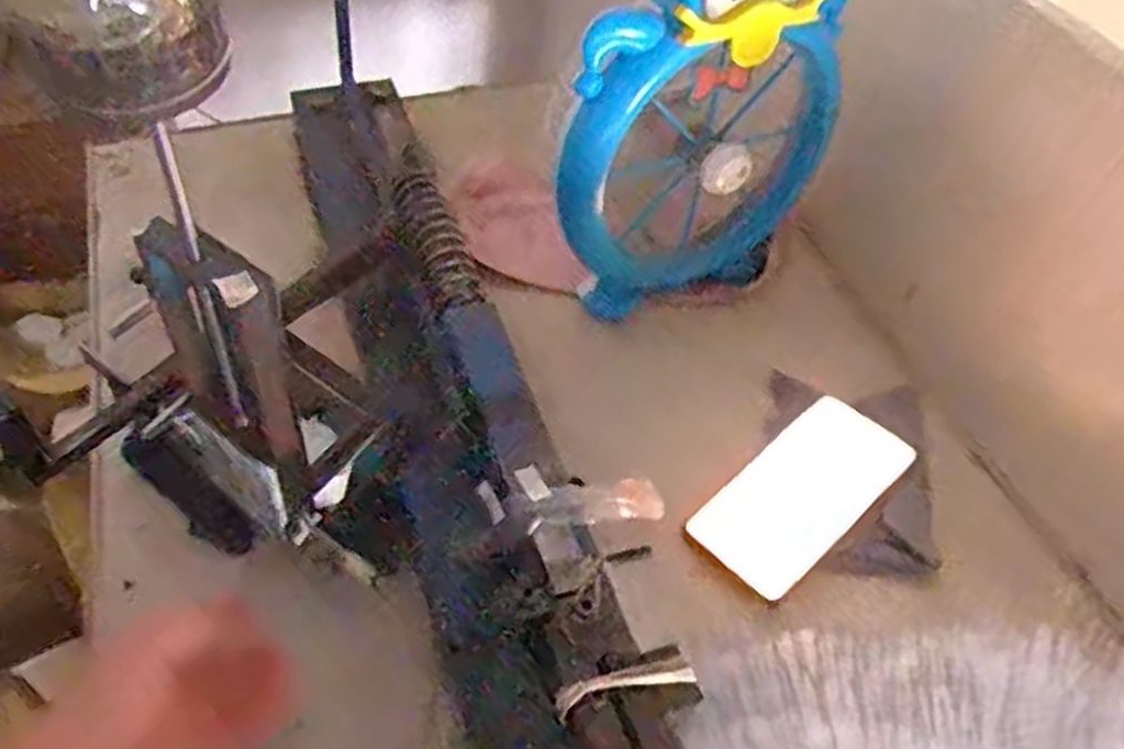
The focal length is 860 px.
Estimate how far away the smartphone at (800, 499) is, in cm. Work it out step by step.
Edge pixels: (876, 422), (727, 570)
Physical span across the view ≈ 14.1 cm
Span in pixels = √((876 − 727)² + (570 − 422)²) = 210 px
Distance = focal length × physical span ÷ span in pixels = 860 × 14.1 ÷ 210 = 57.7 cm
